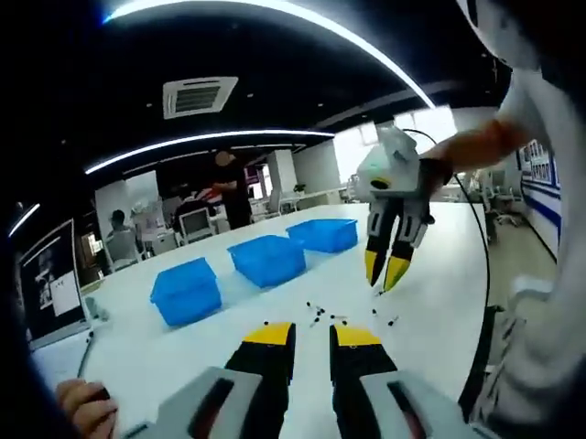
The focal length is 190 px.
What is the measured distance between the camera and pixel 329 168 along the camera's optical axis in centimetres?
522.0

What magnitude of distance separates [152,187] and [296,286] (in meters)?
4.097

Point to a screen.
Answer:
(50, 283)

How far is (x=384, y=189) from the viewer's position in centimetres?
21.8

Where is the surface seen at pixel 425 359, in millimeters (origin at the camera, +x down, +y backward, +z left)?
(109, -123, -105)

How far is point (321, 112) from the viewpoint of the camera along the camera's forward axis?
362.4 cm

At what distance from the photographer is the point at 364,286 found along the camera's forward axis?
0.898 ft

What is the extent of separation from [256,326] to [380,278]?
197 mm

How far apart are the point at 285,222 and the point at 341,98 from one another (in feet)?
11.393

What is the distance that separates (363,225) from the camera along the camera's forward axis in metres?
0.639

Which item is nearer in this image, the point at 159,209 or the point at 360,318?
the point at 360,318

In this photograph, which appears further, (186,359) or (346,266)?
(346,266)

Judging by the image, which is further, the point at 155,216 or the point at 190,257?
the point at 155,216

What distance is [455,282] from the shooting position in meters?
0.214

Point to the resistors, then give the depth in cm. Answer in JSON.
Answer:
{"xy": [316, 316], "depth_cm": 22.8}

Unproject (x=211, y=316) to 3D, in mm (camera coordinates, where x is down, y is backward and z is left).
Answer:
(122, -254, 148)

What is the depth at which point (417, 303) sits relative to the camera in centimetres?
20.3

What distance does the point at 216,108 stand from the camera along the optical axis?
2.136 m

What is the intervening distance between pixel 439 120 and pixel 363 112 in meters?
1.835
